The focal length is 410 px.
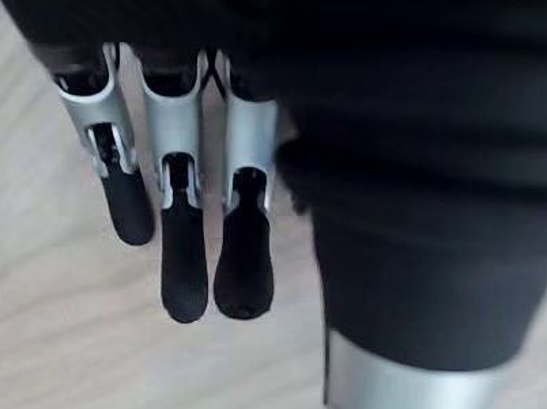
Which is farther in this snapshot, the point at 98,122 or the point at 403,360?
the point at 98,122

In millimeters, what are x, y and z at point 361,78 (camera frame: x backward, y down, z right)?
(-46, -13, 9)

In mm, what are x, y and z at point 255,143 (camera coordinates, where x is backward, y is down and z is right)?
(-120, -17, -6)

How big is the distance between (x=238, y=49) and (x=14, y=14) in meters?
0.031

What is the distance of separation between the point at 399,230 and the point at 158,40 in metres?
0.039

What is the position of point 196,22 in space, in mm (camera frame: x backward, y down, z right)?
(-52, -22, -9)

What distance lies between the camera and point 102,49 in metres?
0.094

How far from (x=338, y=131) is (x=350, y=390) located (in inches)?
1.58

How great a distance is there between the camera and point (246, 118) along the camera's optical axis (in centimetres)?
11.4

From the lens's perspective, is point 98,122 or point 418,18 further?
point 98,122

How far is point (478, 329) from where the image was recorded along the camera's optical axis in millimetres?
54

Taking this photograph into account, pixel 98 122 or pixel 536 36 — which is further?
pixel 98 122

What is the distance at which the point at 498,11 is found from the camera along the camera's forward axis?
0.133ft

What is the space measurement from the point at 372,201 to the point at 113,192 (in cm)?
12.0

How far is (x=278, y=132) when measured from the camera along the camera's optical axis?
122 mm

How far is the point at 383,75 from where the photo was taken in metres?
0.045

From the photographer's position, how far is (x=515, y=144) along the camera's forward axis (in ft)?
0.147

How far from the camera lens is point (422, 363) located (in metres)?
0.056

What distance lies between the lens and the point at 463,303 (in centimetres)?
5.3

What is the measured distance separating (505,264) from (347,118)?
2.6cm
